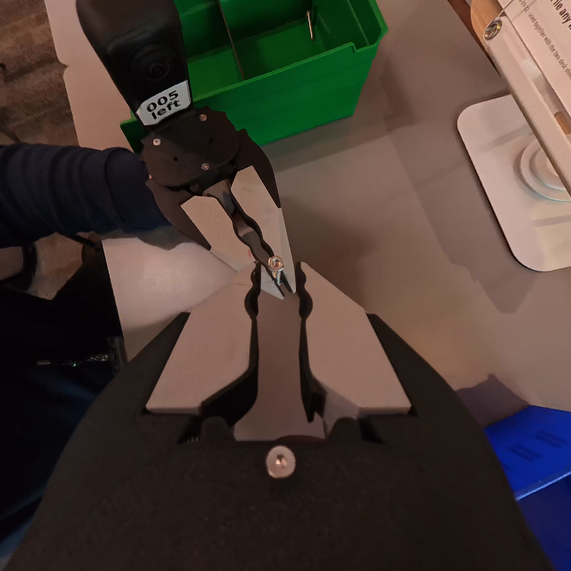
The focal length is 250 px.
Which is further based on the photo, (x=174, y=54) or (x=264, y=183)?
(x=264, y=183)

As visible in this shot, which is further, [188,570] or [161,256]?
[161,256]

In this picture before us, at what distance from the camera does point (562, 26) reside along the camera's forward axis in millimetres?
193

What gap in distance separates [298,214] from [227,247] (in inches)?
6.70

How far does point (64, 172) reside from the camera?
28.3cm

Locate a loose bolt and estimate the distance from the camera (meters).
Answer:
(310, 24), 0.375 meters

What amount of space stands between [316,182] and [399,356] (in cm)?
30.2

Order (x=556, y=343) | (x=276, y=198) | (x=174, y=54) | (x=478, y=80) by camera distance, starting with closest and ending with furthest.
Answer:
(x=174, y=54)
(x=276, y=198)
(x=556, y=343)
(x=478, y=80)

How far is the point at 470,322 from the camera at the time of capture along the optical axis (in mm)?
287

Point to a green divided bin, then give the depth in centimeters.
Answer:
(288, 94), 28.1 centimeters

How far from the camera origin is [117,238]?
0.345m

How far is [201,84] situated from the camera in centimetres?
37.8

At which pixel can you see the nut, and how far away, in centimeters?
(275, 263), 17.3 centimeters

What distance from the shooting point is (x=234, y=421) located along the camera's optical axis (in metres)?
0.074

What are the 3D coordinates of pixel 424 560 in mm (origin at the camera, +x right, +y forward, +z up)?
(21, 39, -42)

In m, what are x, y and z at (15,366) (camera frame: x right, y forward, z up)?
(-0.338, 0.307, -0.100)

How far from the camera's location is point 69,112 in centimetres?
135.6

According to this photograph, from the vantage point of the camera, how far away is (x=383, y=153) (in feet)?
1.105

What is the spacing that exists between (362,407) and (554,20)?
1.051 feet

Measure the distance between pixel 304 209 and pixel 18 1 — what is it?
270.5cm
